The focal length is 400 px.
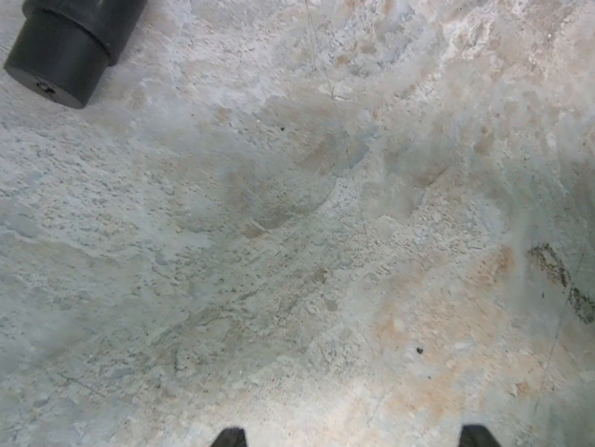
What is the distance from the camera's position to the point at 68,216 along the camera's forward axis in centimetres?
16.3

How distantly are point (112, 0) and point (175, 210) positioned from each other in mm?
75

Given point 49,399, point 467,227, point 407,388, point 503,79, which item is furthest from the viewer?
point 503,79

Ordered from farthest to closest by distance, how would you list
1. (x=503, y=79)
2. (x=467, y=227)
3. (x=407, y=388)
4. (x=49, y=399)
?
(x=503, y=79) > (x=467, y=227) > (x=407, y=388) > (x=49, y=399)

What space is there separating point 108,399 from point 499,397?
0.173 metres

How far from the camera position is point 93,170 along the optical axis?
0.167m

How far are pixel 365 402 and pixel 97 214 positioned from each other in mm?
131

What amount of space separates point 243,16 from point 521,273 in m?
0.187

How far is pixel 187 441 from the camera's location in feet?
0.522

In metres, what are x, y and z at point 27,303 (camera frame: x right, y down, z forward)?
(-0.093, 0.026, 0.156)

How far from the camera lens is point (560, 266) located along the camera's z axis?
21.1cm

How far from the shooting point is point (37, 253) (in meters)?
0.159

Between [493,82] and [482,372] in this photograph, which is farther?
[493,82]

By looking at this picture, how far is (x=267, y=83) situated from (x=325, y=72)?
30mm

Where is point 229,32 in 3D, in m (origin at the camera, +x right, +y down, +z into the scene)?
(-0.030, -0.082, 0.188)

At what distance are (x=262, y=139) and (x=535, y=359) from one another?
0.175 m

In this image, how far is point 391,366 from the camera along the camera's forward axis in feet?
0.591

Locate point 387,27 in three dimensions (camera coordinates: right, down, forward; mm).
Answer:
(49, -98, 208)

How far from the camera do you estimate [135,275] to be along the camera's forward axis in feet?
0.539

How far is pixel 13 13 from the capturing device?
170mm

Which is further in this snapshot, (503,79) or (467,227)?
(503,79)

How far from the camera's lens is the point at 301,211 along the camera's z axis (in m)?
0.182

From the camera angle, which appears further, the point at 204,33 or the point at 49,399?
the point at 204,33
